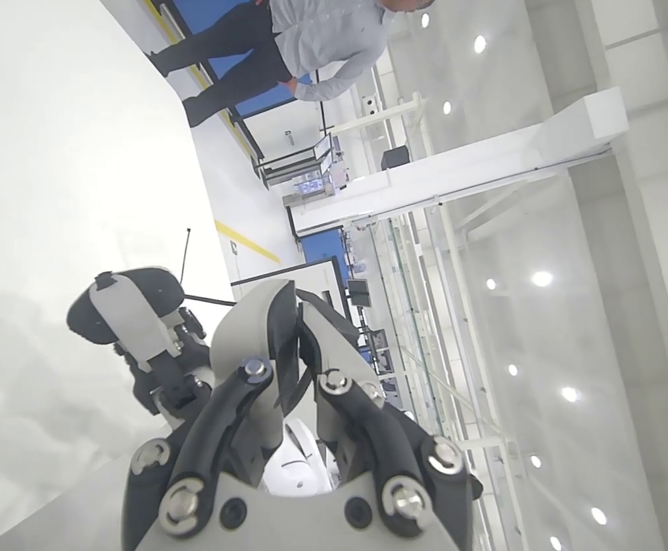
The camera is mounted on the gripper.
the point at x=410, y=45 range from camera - 4.48 meters
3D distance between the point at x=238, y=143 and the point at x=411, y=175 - 1.71 meters
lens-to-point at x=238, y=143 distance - 2.99 meters
